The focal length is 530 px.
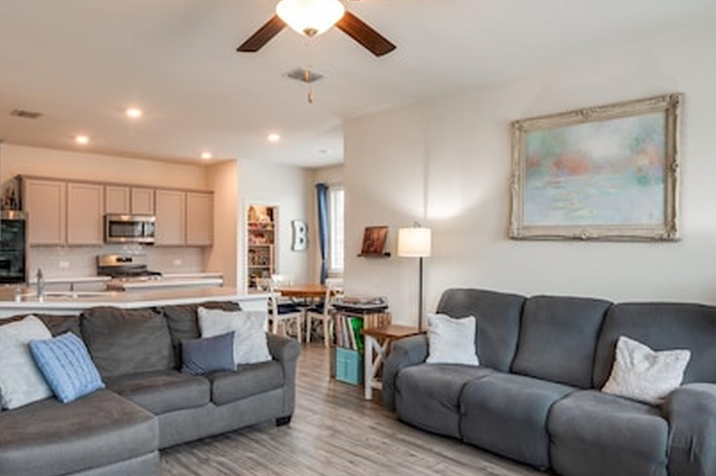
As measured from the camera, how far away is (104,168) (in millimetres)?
7883

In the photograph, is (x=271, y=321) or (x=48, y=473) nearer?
(x=48, y=473)

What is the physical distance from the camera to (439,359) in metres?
4.11

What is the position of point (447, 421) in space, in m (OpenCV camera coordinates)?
(0.63, 1.29, 3.67)

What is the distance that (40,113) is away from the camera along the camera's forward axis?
18.0ft

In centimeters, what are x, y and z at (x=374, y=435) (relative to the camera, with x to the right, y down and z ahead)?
(12, 145, 380)

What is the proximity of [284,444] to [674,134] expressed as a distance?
337 cm

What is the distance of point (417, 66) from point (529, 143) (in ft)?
3.60

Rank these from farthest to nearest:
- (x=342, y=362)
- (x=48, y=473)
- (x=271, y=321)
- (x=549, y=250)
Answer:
(x=271, y=321)
(x=342, y=362)
(x=549, y=250)
(x=48, y=473)

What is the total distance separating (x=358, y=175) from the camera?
19.2 feet

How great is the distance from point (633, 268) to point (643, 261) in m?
0.09

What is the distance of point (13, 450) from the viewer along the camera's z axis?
220cm

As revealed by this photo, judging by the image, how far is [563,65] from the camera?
4.21 m

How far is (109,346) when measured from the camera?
3519 millimetres

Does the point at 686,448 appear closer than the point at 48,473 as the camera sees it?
No

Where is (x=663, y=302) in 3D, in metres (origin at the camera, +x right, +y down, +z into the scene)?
(2.05, 0.44, 3.64)

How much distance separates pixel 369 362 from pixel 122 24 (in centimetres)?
324

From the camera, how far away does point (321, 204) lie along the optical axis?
9.00 meters

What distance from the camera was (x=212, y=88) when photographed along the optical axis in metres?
4.76

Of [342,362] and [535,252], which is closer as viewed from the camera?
[535,252]

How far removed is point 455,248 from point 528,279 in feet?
2.50

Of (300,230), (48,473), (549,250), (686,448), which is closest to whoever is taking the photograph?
(48,473)

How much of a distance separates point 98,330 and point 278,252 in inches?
206
